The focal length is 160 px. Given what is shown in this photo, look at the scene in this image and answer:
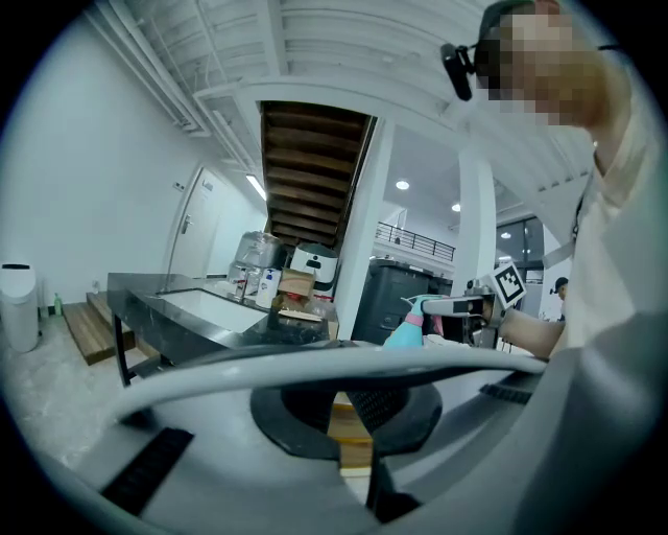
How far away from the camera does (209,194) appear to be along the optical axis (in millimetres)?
2318

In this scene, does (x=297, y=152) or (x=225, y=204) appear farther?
(x=225, y=204)

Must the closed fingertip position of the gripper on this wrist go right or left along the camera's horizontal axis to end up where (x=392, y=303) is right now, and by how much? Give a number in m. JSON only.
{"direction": "right", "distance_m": 0.450}

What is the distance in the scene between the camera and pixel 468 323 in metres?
0.239

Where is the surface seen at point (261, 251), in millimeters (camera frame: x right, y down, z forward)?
(-904, -162, 1774)

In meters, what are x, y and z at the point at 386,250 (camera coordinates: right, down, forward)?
(2.148, -0.631, 6.625)

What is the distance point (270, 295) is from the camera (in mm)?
744

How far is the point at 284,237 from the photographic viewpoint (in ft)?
9.247

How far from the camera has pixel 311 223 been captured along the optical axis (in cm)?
263.2

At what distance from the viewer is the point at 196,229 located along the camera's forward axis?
7.422 feet

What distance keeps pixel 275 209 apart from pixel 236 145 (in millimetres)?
1236

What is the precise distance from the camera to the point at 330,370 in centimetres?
6.1

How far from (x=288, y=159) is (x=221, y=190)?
195.0 centimetres

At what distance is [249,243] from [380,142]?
5.738 ft

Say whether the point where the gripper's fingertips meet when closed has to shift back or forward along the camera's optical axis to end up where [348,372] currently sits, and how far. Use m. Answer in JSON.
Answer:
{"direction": "back", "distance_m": 0.049}

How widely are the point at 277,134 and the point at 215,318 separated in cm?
205.5

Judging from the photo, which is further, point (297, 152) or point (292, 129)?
point (297, 152)

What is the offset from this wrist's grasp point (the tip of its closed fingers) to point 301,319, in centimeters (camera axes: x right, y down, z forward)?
(-18.2, 21.1, 62.1)

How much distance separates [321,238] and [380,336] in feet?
6.697

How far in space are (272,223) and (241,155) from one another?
1326mm

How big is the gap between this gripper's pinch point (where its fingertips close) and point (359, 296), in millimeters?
981

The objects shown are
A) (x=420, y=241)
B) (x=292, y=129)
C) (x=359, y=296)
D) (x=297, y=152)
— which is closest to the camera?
(x=359, y=296)

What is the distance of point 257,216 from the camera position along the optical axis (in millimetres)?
4007

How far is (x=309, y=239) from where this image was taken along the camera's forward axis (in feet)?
9.249

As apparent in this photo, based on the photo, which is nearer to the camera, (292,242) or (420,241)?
(292,242)

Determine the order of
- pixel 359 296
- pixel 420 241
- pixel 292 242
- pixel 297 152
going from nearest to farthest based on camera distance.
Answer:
pixel 359 296 → pixel 297 152 → pixel 292 242 → pixel 420 241

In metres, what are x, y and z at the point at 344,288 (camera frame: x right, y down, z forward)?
(0.065, 0.197, 1.272)
